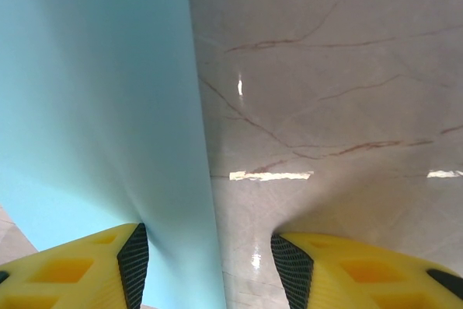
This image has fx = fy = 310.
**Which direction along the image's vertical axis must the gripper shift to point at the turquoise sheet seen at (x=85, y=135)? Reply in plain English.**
Nudge it up.

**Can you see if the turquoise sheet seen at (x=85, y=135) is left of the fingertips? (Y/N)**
Y

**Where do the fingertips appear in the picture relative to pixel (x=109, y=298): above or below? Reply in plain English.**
The fingertips appear above pixel (x=109, y=298) in the picture.

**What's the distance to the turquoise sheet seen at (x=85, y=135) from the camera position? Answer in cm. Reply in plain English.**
I'd say 7 cm.

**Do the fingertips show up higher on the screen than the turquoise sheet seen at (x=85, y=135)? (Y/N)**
N.

